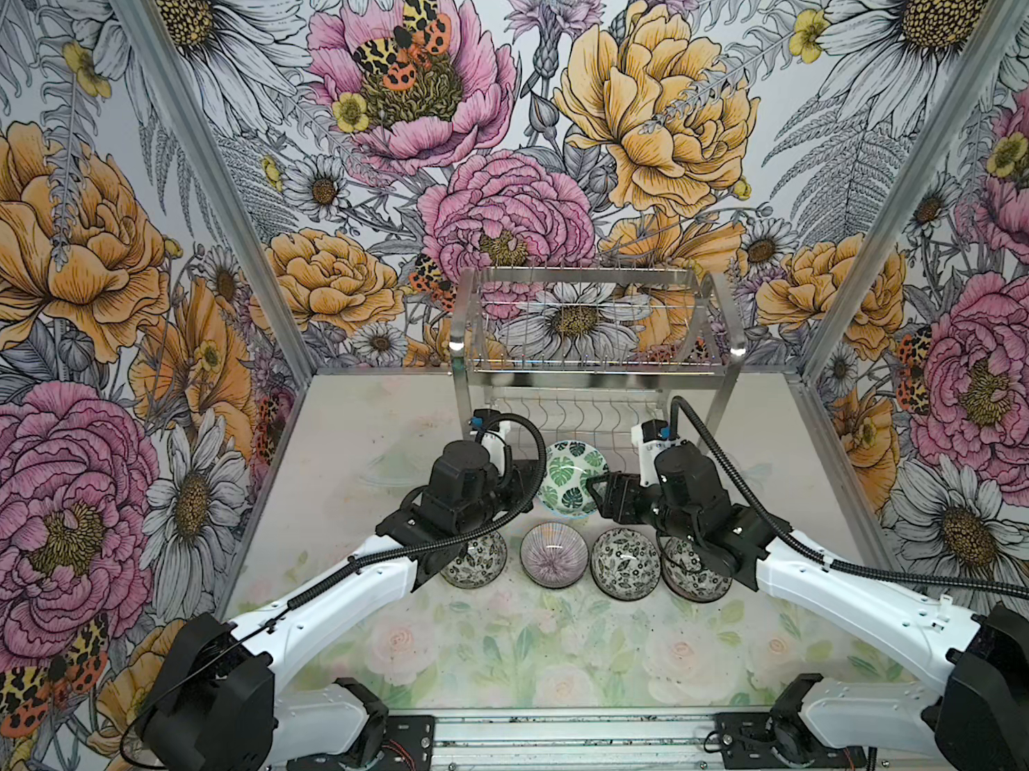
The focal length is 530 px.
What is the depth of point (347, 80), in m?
0.807
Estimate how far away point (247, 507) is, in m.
1.022
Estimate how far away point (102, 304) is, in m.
0.678
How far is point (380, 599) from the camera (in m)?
0.543
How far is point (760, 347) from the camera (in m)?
1.243
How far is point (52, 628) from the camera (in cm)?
61.0
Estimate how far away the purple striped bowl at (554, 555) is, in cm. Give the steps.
Edge pixels: (530, 579), (578, 531)
True span ≈ 11.3 cm
Span in pixels = √((578 - 530)² + (579 - 531)²) = 68 px
Distance = focal length · true span / span in pixels = 530 · 11.3 / 68 = 88.1 cm
